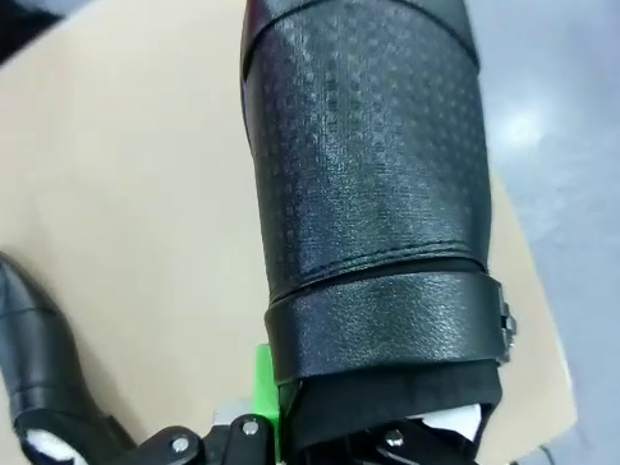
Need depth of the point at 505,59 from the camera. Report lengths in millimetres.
About 1259 millimetres.

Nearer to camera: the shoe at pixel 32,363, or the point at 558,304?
It's the shoe at pixel 32,363.

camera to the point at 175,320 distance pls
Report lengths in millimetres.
The point at 175,320 sits about 396 millimetres away.

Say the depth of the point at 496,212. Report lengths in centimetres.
Somewhere near 39.2 centimetres.

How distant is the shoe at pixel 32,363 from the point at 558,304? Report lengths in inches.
That's roughly 54.4 inches.

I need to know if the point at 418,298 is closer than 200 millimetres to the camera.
yes

